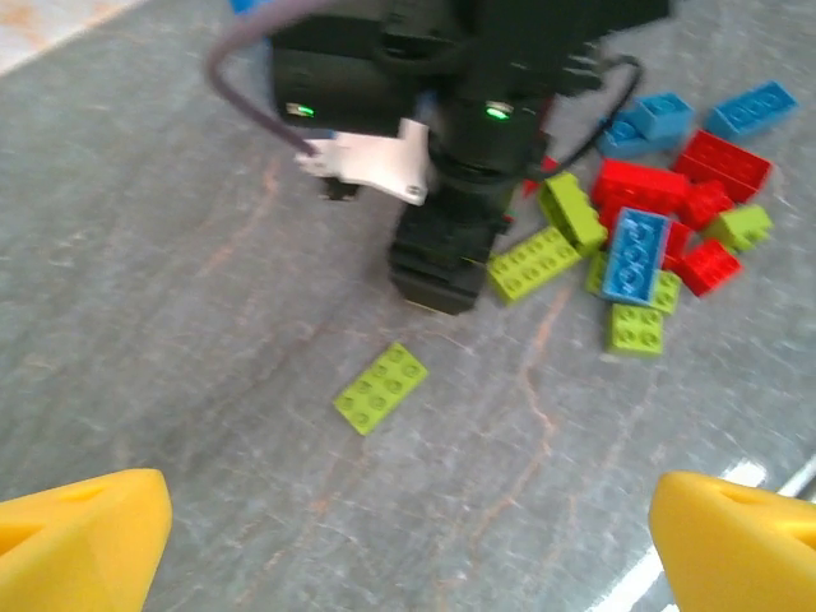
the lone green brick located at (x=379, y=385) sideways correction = 0.020 m left
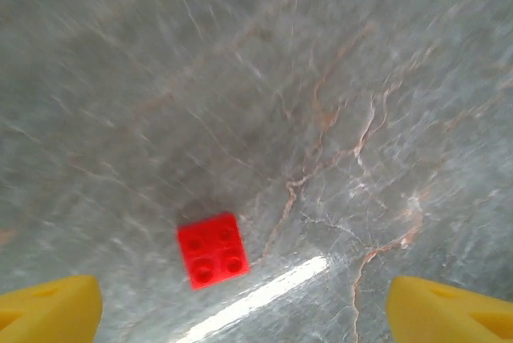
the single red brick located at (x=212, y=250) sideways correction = 0.016 m left
